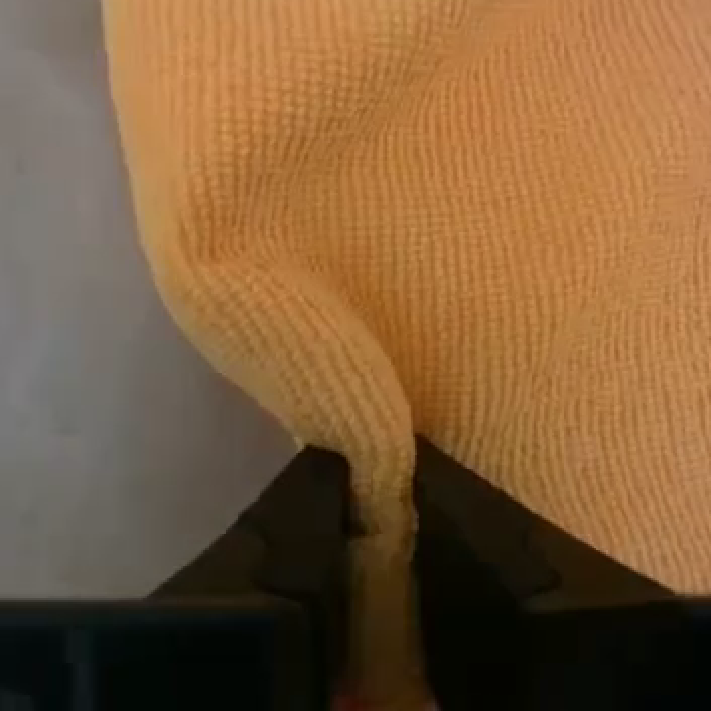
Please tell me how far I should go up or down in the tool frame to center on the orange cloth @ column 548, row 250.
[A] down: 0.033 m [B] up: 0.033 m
B
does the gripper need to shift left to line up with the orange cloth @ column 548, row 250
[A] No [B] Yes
A
